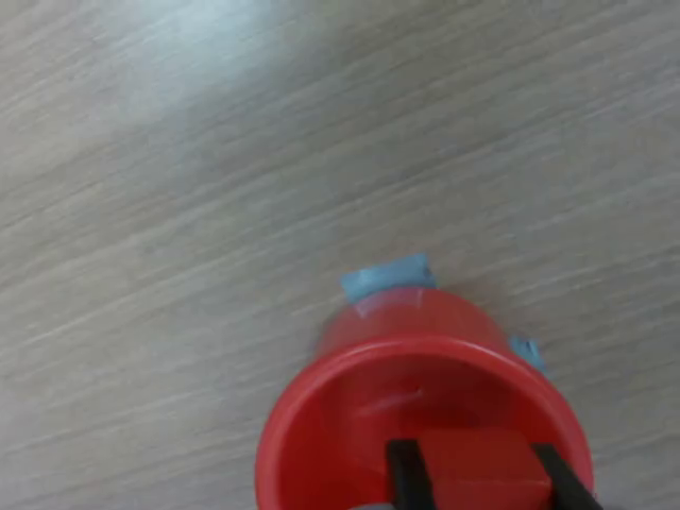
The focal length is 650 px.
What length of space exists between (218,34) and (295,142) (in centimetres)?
4.6

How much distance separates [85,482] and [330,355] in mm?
164

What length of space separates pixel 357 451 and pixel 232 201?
10.8 cm

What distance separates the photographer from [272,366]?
10.28 inches

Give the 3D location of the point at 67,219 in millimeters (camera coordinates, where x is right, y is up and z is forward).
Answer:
(-104, 15, 252)

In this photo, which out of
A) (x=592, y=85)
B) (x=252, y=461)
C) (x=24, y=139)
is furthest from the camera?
(x=252, y=461)

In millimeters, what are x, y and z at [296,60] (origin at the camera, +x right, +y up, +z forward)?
(-15, 70, 230)

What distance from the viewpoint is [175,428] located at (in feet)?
0.891

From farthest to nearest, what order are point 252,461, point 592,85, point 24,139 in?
point 252,461
point 24,139
point 592,85

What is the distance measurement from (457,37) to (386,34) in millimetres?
24

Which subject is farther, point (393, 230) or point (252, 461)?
point (252, 461)

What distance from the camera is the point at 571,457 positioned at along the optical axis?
18.0 centimetres

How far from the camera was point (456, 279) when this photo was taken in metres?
0.246

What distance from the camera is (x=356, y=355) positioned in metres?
0.177

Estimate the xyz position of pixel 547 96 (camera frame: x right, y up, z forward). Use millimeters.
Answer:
(72, 56, 227)

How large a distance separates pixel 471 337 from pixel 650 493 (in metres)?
0.140

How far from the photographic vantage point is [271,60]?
0.231 metres

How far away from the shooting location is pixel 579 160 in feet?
0.759

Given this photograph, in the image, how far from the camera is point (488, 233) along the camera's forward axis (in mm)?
241

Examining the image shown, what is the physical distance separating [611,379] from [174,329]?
0.171 meters

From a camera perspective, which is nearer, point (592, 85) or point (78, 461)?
point (592, 85)

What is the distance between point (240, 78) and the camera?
233 millimetres

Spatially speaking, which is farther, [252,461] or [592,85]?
[252,461]
